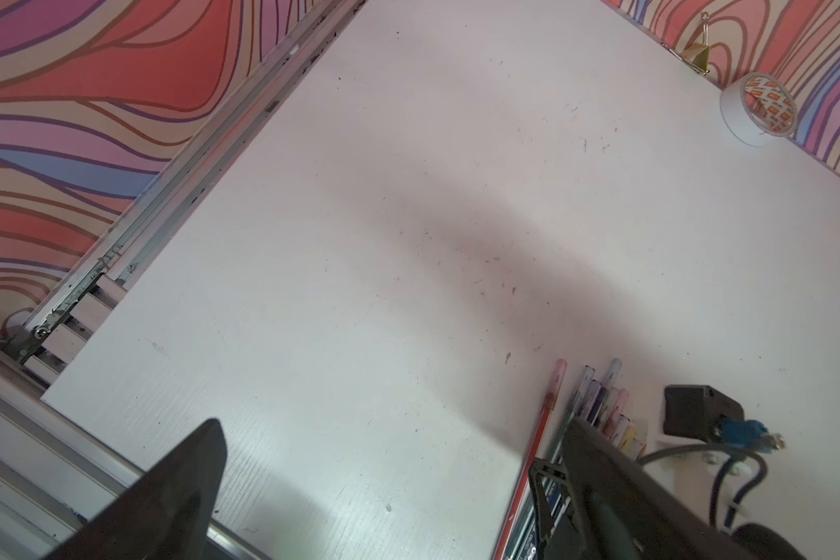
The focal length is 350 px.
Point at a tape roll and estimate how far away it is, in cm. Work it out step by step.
Pixel: (755, 100)
Endpoints: (745, 75), (771, 142)
Apparent size = √((771 - 745)² + (142 - 75)²) = 72 px
Physical size ≈ 9.2 cm
Depth = focal length · physical size / apparent size = 350 · 9.2 / 72 = 44.7 cm
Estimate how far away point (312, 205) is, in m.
0.344
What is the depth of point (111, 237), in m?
0.329
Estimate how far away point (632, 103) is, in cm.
44.9
